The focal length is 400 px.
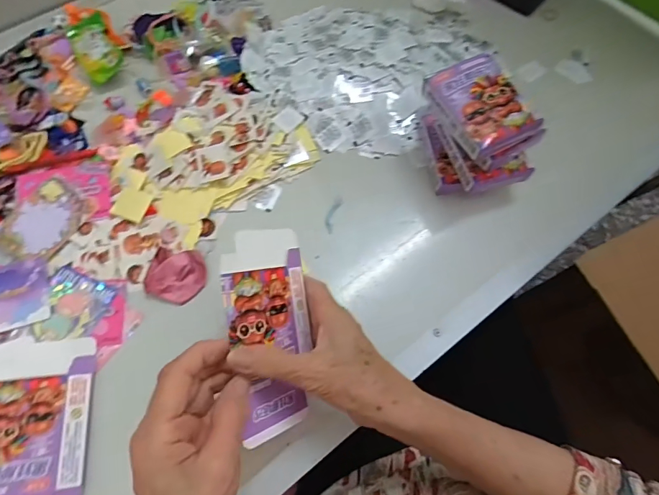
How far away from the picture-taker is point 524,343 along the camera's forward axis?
0.447 metres

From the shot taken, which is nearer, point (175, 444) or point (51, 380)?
point (175, 444)

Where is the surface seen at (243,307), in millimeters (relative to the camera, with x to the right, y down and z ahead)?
(-61, 43, 286)

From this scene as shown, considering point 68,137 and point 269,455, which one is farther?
point 68,137

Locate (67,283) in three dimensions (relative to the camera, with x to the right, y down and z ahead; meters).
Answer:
(-0.246, 0.033, 0.377)

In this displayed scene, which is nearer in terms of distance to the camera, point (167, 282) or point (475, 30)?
point (167, 282)

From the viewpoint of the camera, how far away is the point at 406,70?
0.457 meters

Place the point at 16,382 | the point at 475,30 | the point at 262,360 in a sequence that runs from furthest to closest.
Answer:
the point at 475,30 → the point at 16,382 → the point at 262,360

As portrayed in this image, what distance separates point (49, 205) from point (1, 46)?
0.854 feet

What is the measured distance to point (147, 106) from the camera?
1.504ft

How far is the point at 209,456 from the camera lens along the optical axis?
0.229 m

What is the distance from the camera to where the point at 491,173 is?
15.13 inches

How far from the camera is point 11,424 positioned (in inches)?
12.80

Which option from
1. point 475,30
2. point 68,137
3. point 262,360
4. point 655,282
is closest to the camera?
point 262,360

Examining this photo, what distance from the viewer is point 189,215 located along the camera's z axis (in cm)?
40.8

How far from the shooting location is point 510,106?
359mm

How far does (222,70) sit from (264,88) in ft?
0.229

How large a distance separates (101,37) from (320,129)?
0.928 ft

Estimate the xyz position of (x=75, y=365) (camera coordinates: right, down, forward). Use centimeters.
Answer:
(-22.1, 10.2, 34.9)

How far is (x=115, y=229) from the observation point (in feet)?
1.311

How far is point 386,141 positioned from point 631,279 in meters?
0.263

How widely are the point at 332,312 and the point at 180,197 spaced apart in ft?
0.693

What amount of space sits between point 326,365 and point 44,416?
25.0 centimetres
